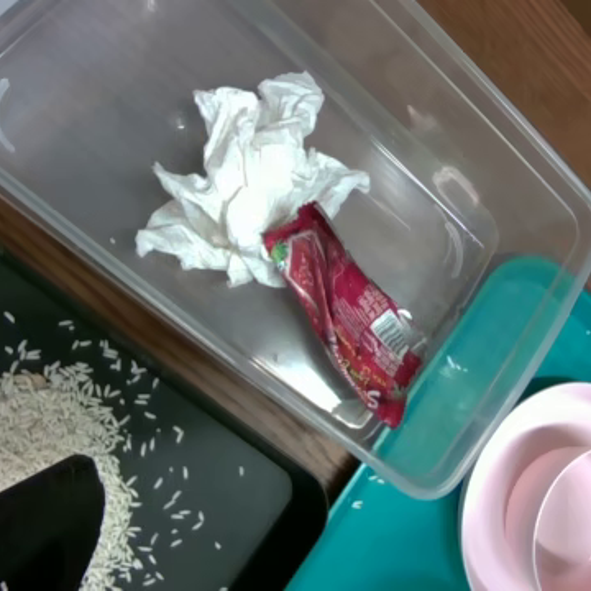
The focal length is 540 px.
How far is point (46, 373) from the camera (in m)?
0.28
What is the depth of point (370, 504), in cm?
33.9
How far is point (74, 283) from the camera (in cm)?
28.9
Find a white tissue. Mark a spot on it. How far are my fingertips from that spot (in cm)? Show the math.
Where the fingertips would meet: at (354, 486), depth ≈ 9.5 cm
White tissue: at (268, 178), depth ≈ 27.6 cm
Forward = object depth − fingertip depth = 27.6 − 9.5 = 18.1 cm
Right of the fingertips ≈ -4.7 cm
Down from the fingertips ≈ -9.6 cm
Total distance = √(forward² + right² + down²) = √(18.1² + (-4.7)² + (-9.6)²) = 21.0 cm
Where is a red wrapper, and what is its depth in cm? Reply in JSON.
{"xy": [366, 334], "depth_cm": 32.1}
